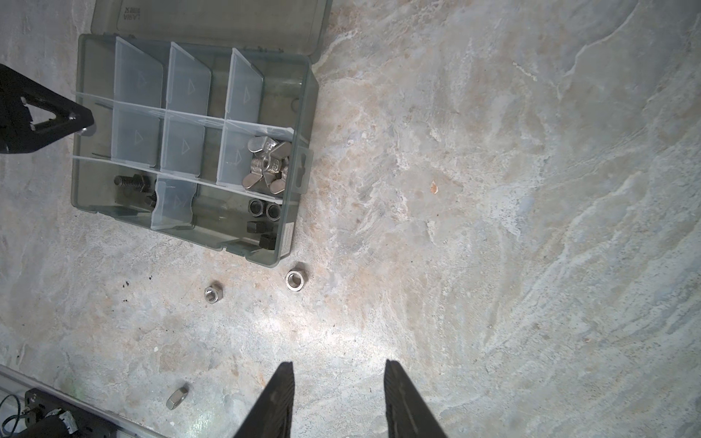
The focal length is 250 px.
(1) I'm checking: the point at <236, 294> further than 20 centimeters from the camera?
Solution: Yes
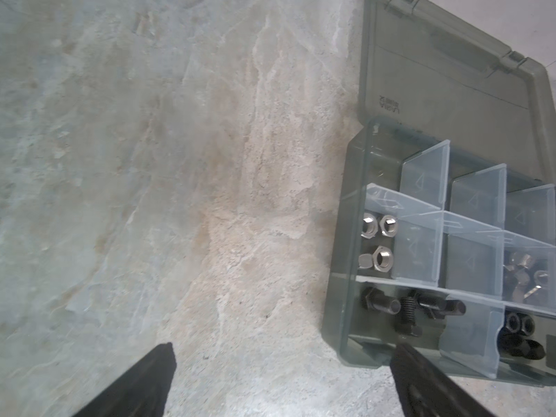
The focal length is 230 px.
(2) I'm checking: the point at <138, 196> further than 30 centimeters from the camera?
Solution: No
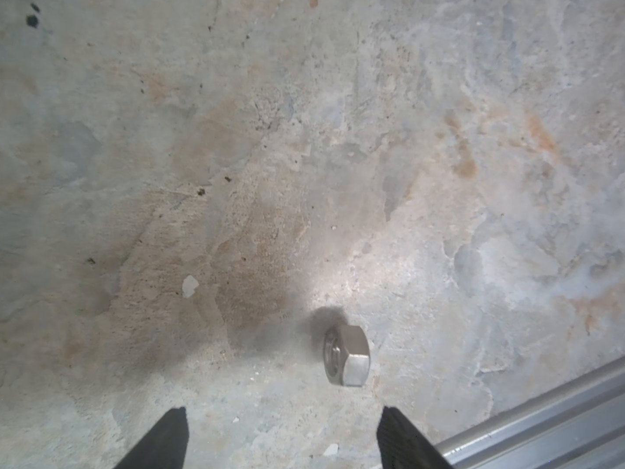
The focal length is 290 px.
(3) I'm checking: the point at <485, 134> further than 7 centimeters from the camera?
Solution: Yes
